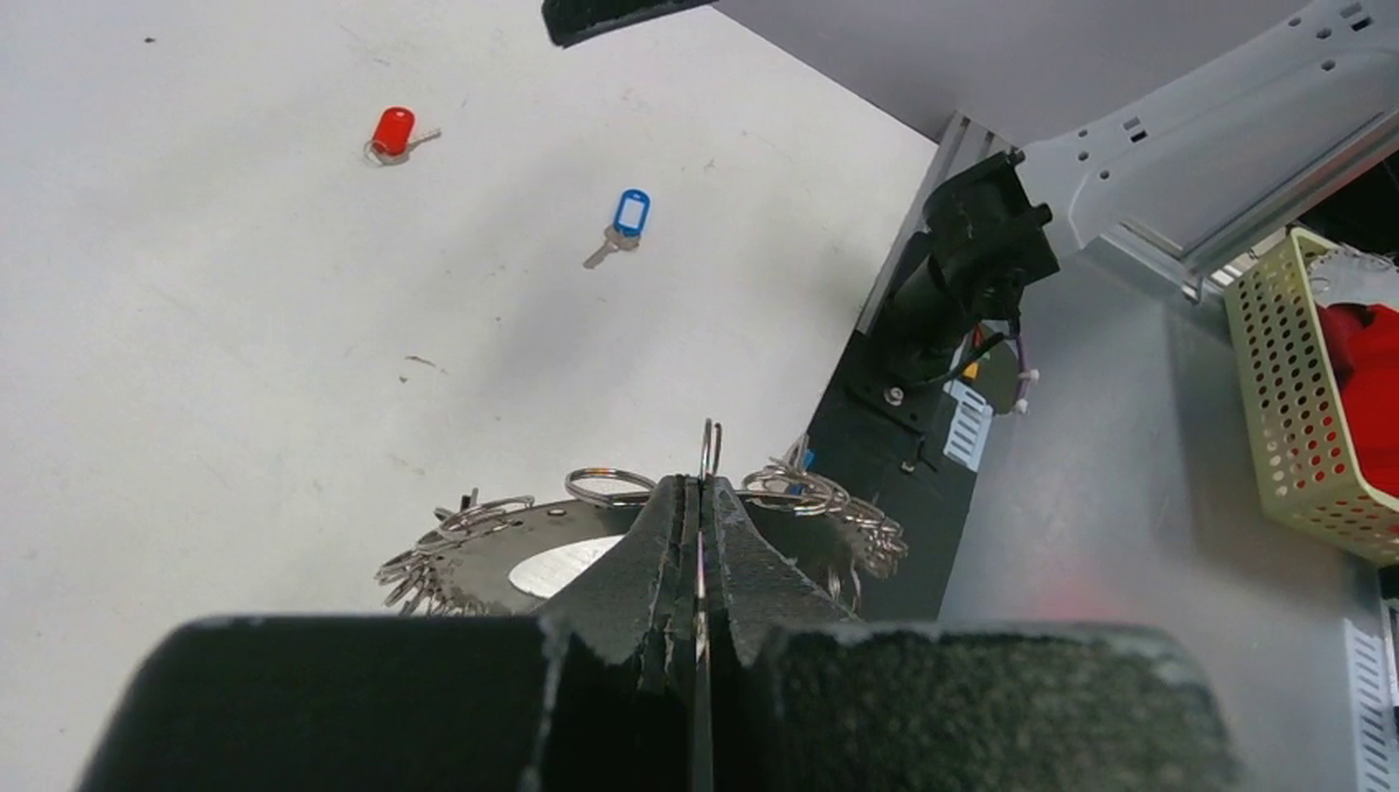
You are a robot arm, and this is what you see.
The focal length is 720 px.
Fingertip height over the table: 26.6 centimeters
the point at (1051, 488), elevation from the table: 0.0 centimeters
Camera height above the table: 39.9 centimeters
